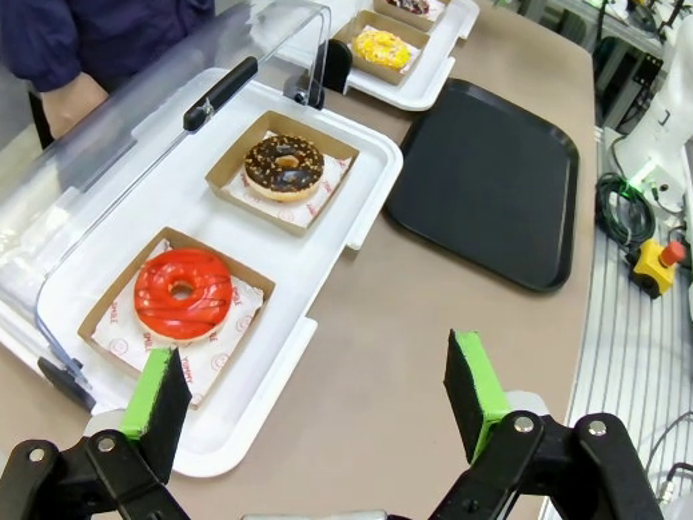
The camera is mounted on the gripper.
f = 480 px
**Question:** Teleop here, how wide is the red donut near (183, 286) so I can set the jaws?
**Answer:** About 3.6 in

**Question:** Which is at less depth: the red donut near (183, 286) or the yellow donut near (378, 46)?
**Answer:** The red donut

